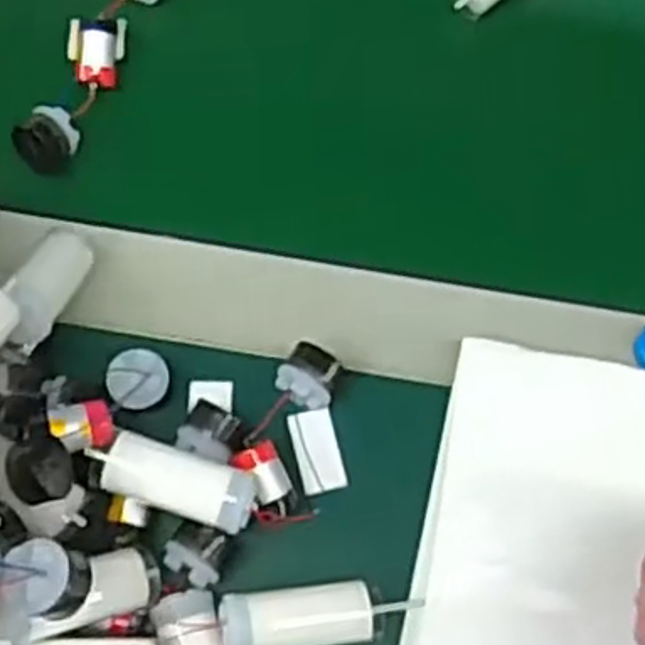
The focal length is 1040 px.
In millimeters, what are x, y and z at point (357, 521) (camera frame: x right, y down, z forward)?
(13, 70, 366)

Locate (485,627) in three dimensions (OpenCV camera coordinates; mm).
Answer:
(56, 104, 348)

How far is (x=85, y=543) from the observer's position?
1.128 feet

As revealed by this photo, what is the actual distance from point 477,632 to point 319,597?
0.188 ft

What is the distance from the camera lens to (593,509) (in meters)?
0.363

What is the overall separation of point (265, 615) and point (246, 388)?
0.088 m

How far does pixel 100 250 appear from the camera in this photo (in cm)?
39.3

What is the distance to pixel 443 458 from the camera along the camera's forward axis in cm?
36.7

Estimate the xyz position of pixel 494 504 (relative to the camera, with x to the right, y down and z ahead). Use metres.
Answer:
(0.061, 0.064, 0.363)

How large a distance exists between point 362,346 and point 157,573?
10.9 centimetres

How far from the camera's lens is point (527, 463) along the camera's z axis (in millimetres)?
367

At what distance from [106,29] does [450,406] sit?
20.7cm

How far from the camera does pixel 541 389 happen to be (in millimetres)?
371

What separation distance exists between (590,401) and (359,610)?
0.371 feet

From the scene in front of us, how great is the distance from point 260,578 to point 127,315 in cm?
11.0

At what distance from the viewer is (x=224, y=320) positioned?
393 millimetres

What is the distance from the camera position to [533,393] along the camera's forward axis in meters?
0.371

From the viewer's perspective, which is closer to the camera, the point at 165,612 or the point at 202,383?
the point at 165,612

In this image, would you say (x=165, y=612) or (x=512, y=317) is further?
(x=512, y=317)

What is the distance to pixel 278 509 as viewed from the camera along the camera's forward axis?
0.353 metres
